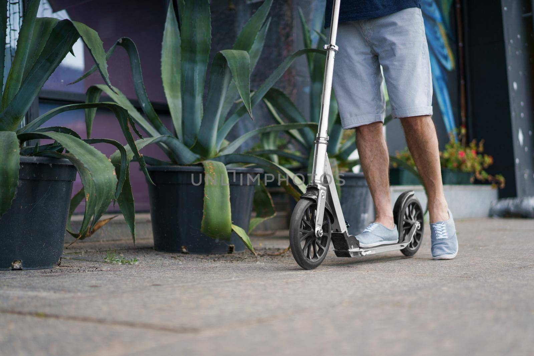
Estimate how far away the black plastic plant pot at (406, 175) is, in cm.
1093.0
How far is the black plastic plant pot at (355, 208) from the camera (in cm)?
642.2
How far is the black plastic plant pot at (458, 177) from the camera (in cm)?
1183.6
